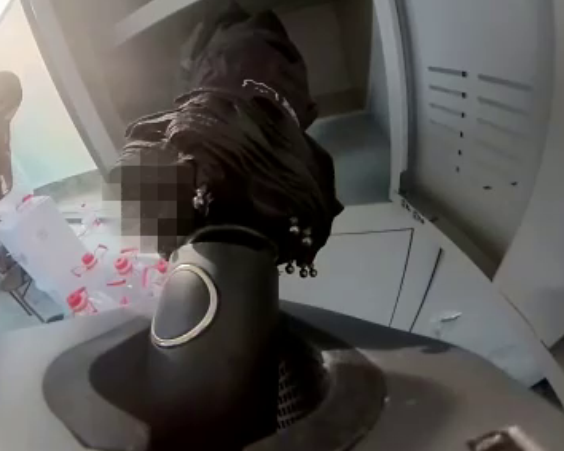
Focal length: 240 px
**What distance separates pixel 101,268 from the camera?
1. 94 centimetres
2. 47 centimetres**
1

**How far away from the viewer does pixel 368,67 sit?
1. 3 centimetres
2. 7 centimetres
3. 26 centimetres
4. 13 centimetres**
3

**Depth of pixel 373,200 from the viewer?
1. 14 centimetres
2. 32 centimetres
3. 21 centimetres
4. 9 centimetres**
3

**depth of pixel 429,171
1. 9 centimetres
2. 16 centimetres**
2

